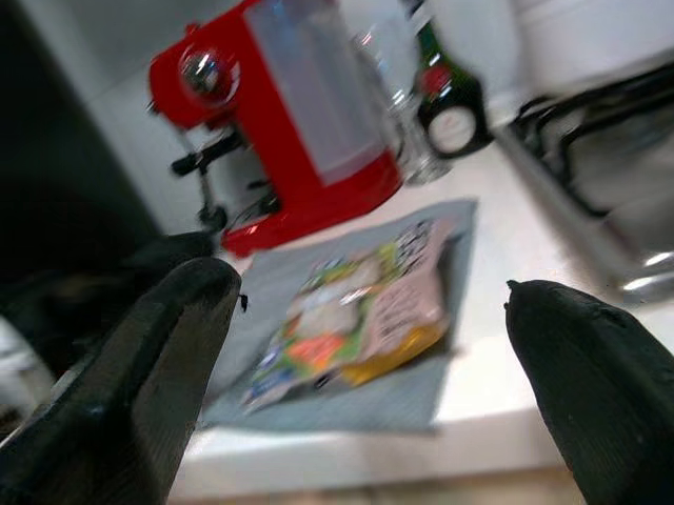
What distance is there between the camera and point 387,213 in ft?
1.67

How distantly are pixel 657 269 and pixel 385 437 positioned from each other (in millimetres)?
146

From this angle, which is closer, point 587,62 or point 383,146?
point 587,62

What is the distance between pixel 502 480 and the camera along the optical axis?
0.20 meters

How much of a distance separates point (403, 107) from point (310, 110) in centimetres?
12.5

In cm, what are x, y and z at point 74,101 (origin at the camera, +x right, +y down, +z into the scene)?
(-50.9, -29.0, 84.5)

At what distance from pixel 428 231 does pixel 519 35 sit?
11.26 inches

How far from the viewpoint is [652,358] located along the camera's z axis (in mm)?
64

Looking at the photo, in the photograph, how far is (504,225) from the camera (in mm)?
331

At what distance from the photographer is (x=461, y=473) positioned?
0.639 ft

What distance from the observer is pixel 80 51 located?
0.83 meters

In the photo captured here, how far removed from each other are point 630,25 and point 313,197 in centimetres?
35.1

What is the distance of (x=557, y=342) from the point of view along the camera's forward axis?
0.08m

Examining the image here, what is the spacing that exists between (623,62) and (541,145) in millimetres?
91

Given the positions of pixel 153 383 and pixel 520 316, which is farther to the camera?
pixel 520 316

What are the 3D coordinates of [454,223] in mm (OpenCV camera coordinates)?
(105, -21, 367)

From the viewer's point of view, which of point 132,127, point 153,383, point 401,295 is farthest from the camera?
point 132,127

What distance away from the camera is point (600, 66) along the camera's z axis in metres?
0.38

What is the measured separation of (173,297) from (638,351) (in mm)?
76

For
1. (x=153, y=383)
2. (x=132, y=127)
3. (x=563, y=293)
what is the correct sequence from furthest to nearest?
(x=132, y=127) → (x=563, y=293) → (x=153, y=383)

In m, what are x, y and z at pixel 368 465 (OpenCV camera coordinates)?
(0.018, 0.105, 0.205)

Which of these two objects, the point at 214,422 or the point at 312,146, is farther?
the point at 312,146

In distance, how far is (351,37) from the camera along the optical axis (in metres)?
0.54
